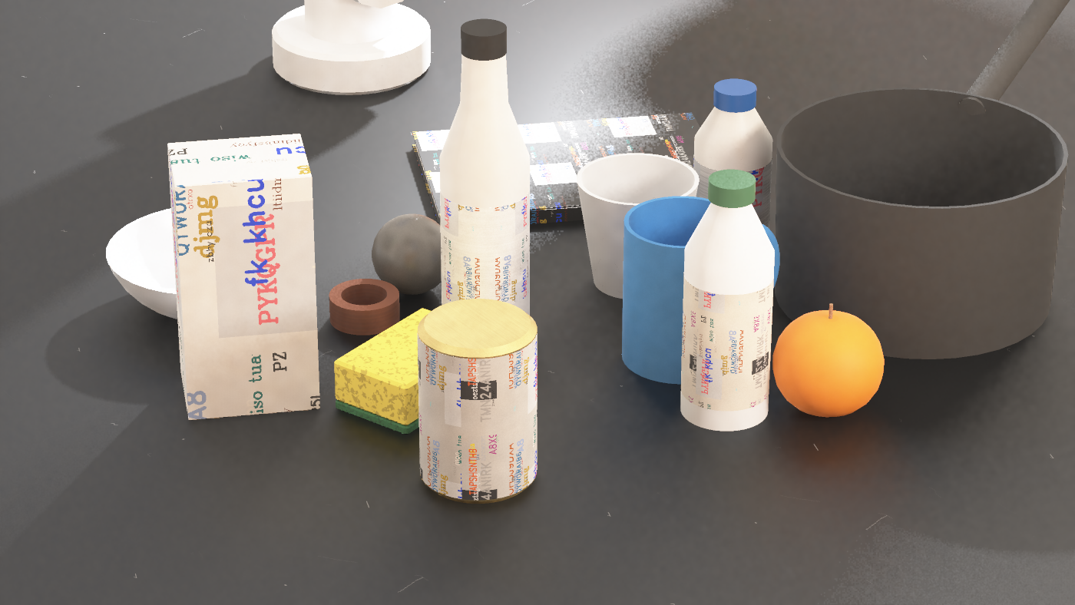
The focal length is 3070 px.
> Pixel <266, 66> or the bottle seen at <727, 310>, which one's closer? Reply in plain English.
The nearer one is the bottle seen at <727, 310>.
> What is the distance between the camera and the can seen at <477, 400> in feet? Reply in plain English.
Close to 6 feet.
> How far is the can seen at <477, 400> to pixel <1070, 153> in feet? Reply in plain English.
Looks like 2 feet.
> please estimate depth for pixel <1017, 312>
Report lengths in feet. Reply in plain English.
It's about 7 feet away.
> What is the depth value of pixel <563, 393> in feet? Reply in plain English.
The camera is 7 feet from pixel <563, 393>.
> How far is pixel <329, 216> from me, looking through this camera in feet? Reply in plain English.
Maybe 7 feet.
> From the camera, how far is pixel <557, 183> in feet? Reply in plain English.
8 feet or so.
